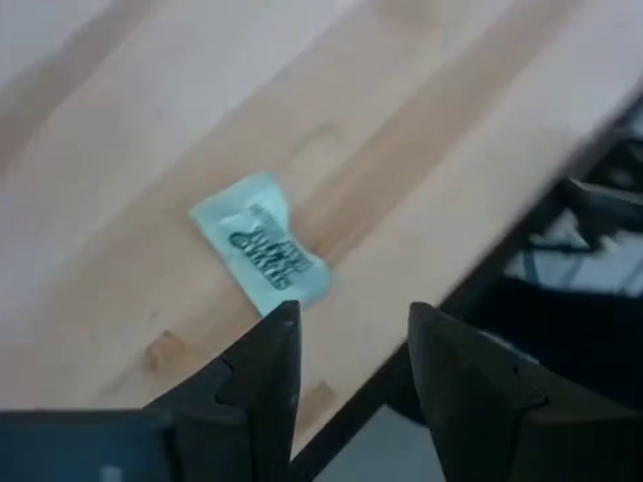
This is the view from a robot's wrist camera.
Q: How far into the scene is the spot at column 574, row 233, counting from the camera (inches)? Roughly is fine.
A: about 9 inches
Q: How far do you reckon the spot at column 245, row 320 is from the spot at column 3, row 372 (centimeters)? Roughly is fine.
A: about 8 centimeters
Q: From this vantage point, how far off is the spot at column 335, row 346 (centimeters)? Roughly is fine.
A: about 20 centimeters
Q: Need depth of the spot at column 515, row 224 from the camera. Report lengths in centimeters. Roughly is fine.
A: about 24 centimeters
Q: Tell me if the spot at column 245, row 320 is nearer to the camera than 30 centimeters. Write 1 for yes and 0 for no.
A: 1
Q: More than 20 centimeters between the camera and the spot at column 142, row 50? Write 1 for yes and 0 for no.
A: 0
